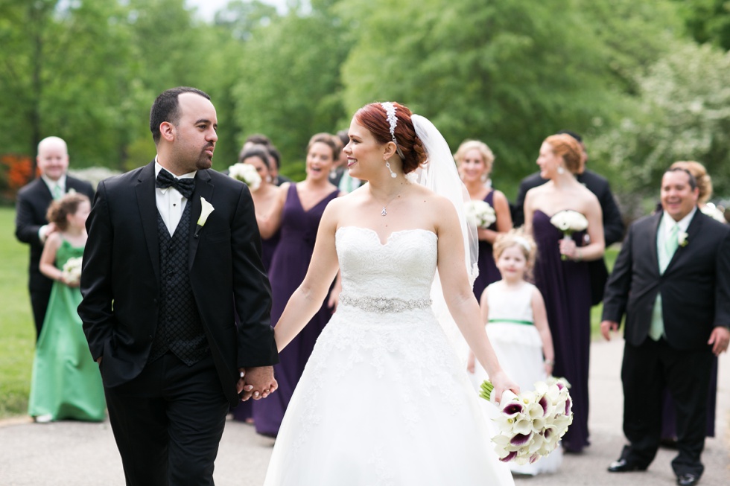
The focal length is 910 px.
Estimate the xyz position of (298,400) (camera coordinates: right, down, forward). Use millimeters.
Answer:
(-344, 814, 4703)

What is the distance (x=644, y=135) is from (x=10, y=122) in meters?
31.0

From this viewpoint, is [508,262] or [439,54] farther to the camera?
[439,54]

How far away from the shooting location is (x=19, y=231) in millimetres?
9312

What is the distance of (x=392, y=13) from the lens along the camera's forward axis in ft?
109

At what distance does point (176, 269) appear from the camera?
4266 millimetres

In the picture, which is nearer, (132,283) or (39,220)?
(132,283)

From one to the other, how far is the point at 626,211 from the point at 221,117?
28594 millimetres

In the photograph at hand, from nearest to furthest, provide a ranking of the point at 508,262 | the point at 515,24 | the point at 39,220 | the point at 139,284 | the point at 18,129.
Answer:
the point at 139,284, the point at 508,262, the point at 39,220, the point at 515,24, the point at 18,129

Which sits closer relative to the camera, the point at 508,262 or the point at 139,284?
the point at 139,284

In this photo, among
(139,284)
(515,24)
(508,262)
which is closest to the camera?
(139,284)

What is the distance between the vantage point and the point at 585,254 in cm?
838

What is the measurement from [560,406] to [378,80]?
29519 millimetres

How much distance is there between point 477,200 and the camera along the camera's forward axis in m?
8.80

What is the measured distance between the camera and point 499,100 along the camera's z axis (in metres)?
31.1

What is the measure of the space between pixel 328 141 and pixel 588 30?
24.5 m

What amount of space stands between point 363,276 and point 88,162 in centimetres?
5057

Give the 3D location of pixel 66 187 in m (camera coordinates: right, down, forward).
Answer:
(-3.13, -0.58, 9.56)

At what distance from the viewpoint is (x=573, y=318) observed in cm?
850

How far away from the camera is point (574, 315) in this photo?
27.9ft

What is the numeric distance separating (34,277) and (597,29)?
32.2 metres

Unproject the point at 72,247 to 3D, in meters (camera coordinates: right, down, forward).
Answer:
(-2.83, 0.04, 8.84)

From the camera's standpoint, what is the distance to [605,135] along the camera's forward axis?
31906 mm
